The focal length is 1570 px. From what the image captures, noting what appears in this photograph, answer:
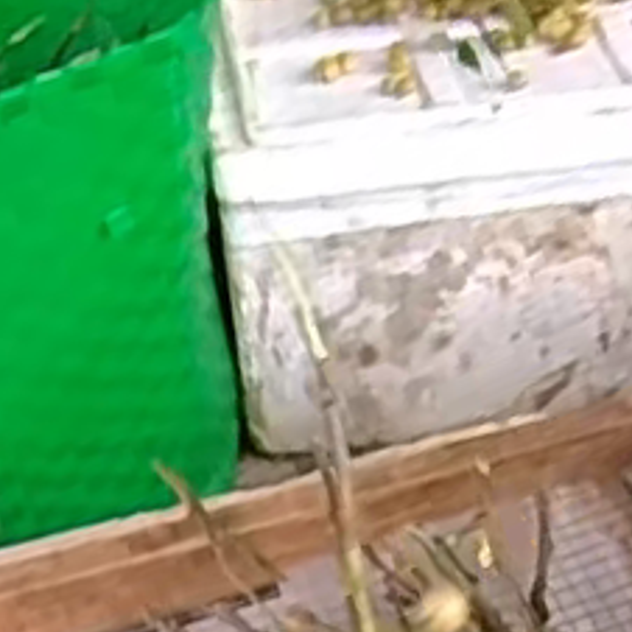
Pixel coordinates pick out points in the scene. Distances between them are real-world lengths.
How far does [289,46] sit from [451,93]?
5.45 inches

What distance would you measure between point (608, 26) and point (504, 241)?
0.189 meters

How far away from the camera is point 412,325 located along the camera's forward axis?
3.820 feet

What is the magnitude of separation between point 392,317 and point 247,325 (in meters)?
0.108

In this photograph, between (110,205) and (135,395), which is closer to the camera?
(110,205)

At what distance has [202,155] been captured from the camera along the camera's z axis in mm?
1011

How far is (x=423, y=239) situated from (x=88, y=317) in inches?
10.59

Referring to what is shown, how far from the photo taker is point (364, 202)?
3.628 ft

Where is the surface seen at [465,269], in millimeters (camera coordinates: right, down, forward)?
(109, -33, 1139)

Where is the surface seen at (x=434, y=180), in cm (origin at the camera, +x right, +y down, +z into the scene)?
(8.3, -9.4, 110.0)

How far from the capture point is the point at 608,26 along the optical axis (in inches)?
46.62

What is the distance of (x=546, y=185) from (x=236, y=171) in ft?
0.740

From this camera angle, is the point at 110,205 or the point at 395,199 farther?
the point at 395,199

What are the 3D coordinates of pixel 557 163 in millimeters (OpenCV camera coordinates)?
(168, -106, 1094)

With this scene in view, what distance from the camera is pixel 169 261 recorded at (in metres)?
1.017

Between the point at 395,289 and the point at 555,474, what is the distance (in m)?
0.442

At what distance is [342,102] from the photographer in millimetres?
1106

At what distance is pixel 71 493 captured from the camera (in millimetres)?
1054

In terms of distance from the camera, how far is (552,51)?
1155 mm

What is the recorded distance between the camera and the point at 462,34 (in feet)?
3.817
